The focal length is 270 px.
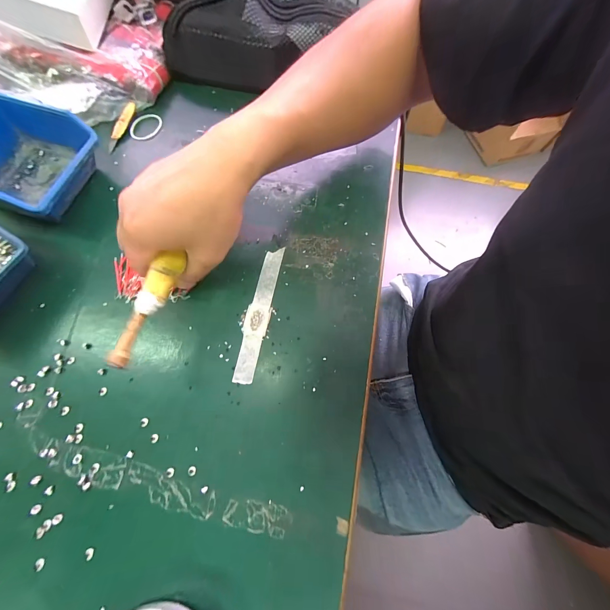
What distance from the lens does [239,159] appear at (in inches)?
7.91

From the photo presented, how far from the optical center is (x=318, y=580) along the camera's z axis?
292 millimetres

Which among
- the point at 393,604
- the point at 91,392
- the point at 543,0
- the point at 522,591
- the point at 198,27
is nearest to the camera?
the point at 543,0

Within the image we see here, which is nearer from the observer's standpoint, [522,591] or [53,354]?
[53,354]

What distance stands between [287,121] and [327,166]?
5.30 inches

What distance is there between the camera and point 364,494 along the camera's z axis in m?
0.358

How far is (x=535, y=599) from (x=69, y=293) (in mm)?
1503

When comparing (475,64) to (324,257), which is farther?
(324,257)

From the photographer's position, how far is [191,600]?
23.9 centimetres

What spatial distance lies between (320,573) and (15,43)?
0.678 metres

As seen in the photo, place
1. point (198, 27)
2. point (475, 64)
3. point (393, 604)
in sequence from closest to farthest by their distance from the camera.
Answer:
point (475, 64), point (198, 27), point (393, 604)

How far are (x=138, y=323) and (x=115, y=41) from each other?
0.401 m

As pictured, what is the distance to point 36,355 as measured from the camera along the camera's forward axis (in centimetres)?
25.3

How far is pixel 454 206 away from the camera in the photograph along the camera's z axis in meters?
1.285

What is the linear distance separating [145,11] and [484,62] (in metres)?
0.440

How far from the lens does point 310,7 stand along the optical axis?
12.61 inches

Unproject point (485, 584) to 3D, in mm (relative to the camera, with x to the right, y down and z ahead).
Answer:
(595, 918, 899)

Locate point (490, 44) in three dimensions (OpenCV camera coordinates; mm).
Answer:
(128, -180, 190)

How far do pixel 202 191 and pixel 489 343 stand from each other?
28.3 centimetres

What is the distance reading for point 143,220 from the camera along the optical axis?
0.195 m

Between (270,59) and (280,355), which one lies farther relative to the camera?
(270,59)

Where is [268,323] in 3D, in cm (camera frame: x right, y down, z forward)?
(-3.6, 1.8, 26.5)

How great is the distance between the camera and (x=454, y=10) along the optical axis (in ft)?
0.640
